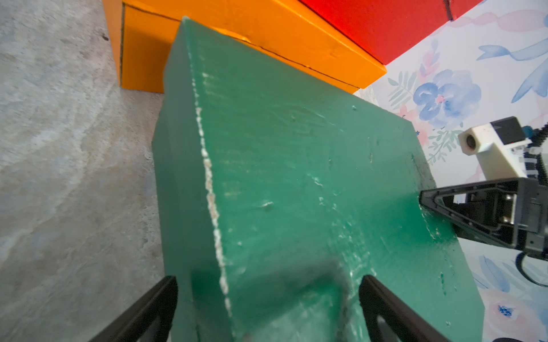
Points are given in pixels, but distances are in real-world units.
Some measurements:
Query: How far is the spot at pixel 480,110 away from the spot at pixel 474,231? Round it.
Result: 0.50 metres
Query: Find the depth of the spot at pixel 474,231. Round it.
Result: 0.21 metres
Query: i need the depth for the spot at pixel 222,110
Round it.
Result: 0.09 metres
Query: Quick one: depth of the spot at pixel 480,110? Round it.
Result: 0.50 metres
